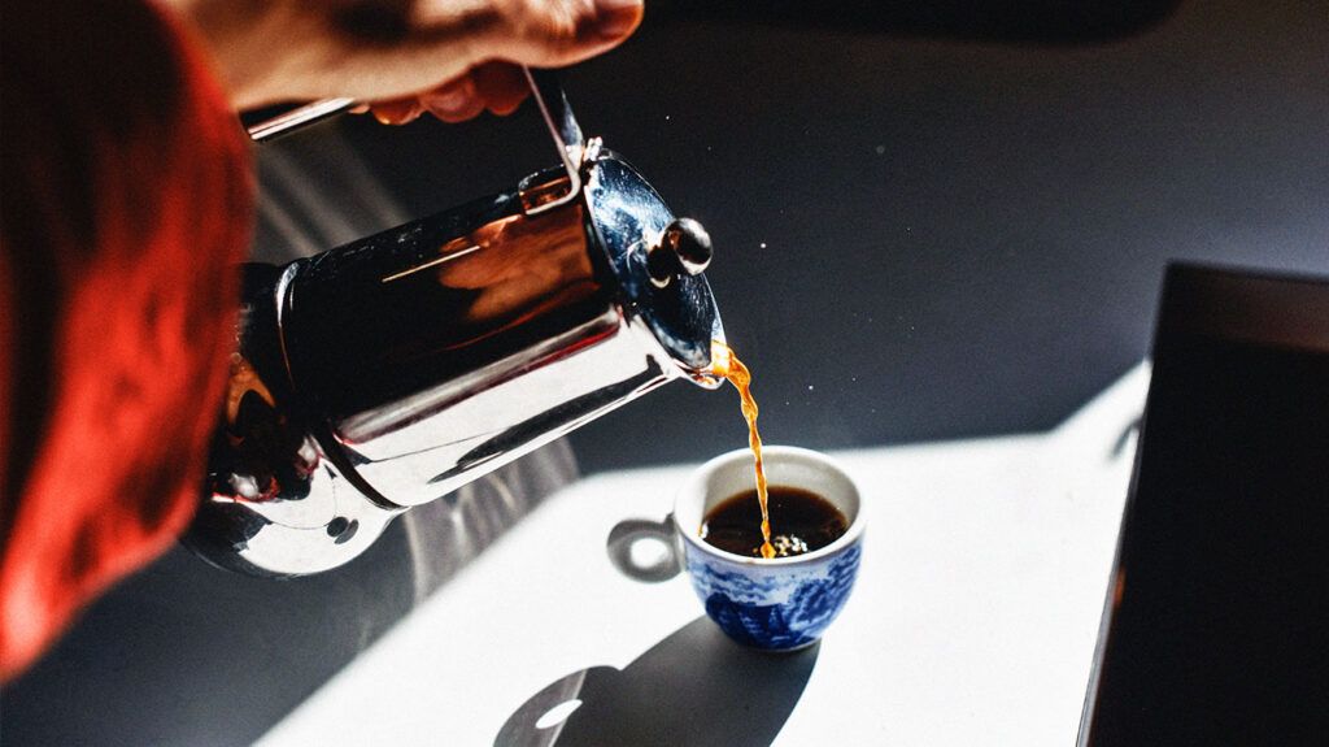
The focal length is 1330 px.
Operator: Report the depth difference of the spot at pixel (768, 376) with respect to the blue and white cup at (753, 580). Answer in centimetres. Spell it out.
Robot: Seventeen centimetres
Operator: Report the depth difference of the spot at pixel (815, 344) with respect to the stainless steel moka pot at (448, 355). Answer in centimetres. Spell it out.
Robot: Twenty-seven centimetres
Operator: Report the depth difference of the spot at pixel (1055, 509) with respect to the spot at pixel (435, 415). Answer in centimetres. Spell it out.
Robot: Seventeen centimetres
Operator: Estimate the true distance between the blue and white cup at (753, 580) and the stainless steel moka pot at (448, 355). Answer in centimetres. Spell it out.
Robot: Fourteen centimetres
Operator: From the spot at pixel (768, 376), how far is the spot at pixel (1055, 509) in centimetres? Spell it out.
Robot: Fourteen centimetres
